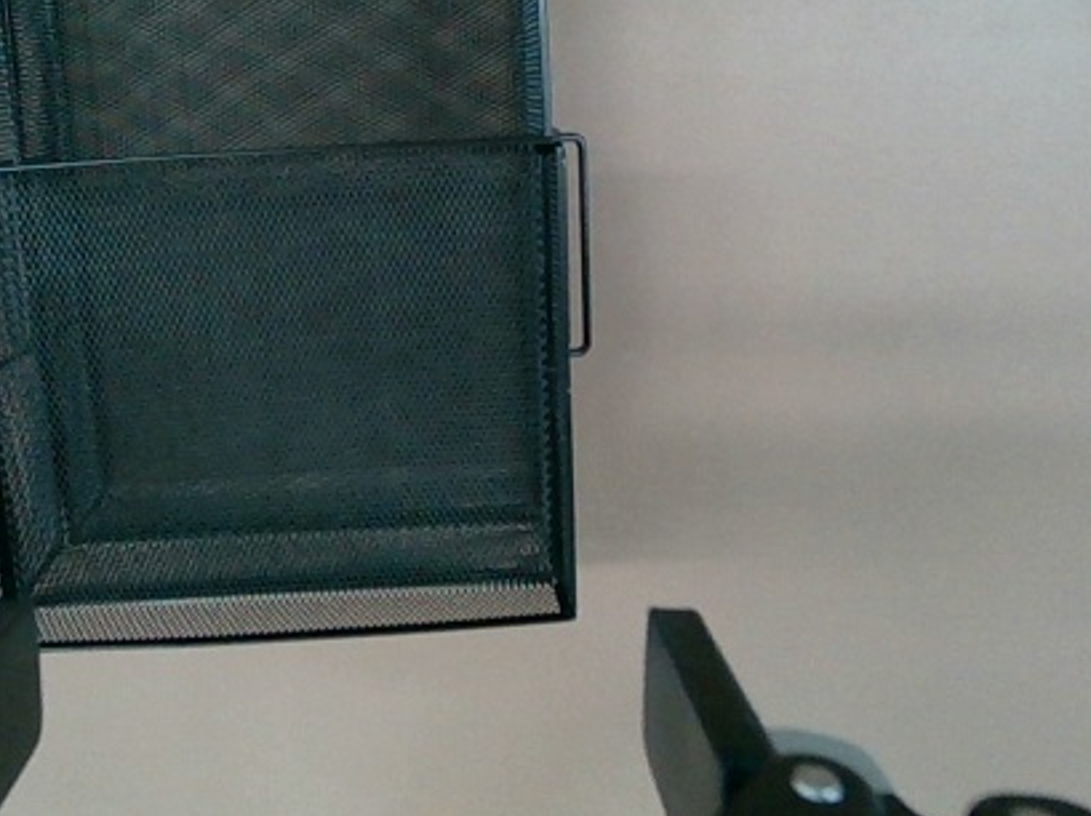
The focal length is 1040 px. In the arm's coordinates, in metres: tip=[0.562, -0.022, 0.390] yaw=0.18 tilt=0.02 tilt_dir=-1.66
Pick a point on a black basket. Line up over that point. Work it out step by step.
Black basket: pixel (249, 212)
Where the gripper would land: (397, 269)
Offset right in the image ≈ -0.078 m
Offset up in the image ≈ 0.031 m
Image right, in the arm's axes = (cos(yaw), sin(yaw)) = (cos(0.18), sin(0.18)) = (0.984, 0.179)
Image up, in the arm's axes = (-sin(yaw), cos(yaw)) = (-0.179, 0.984)
Move = offset right * image right + offset up * image up = -0.078 * (0.984, 0.179) + 0.031 * (-0.179, 0.984) = (-0.082, 0.017) m
Goal = tip + move = (0.562, -0.022) + (-0.082, 0.017) = (0.480, -0.005) m
Length of the move = sqrt((-0.082)^2 + 0.017^2) = 0.084 m
Already lined up (within 0.02 m)? 0.084 >= 0.02, so no
